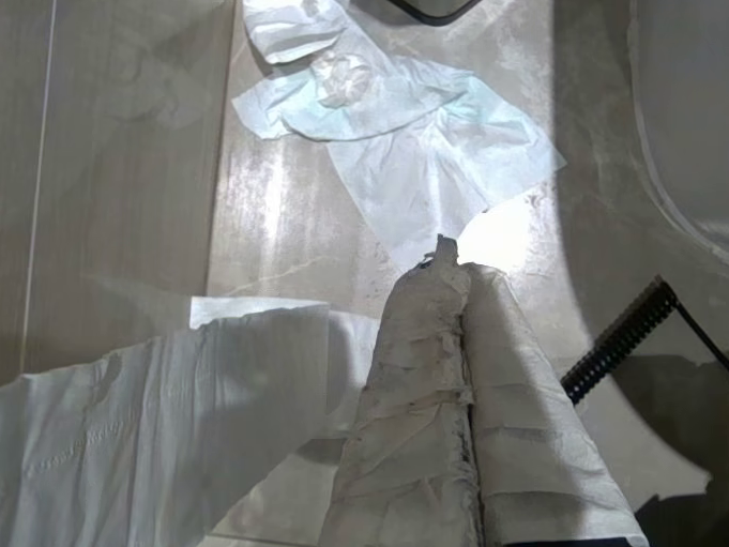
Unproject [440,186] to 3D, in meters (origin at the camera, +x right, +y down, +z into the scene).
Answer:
(0.066, -0.073, 0.605)

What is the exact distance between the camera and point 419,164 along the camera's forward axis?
605 mm

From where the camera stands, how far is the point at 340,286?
2.006 feet

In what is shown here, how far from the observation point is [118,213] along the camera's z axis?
16.83 inches

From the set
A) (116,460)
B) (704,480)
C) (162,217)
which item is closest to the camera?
(116,460)

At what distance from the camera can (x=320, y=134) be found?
60.9 cm

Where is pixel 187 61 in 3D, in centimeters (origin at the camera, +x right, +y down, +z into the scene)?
(-12.2, -14.7, 50.7)

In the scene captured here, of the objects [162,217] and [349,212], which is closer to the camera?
[162,217]

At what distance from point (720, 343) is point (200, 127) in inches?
18.46

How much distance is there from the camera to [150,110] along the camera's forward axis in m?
0.46

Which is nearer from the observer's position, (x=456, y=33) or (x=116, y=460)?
(x=116, y=460)

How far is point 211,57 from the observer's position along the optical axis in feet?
1.82

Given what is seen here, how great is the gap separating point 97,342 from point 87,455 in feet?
0.86

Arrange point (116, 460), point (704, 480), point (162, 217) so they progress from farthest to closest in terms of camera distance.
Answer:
point (704, 480) → point (162, 217) → point (116, 460)

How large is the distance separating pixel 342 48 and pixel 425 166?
0.12 m

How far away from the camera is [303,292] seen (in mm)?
612

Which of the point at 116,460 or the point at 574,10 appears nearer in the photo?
the point at 116,460

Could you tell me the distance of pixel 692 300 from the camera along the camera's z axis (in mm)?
601

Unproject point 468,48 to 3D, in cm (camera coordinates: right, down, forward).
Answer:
(8.9, -18.9, 60.6)

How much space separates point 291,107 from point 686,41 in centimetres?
30.9

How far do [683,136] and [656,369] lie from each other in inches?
7.75

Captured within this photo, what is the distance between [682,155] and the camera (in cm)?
55.4

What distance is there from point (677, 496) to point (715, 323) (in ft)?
0.51
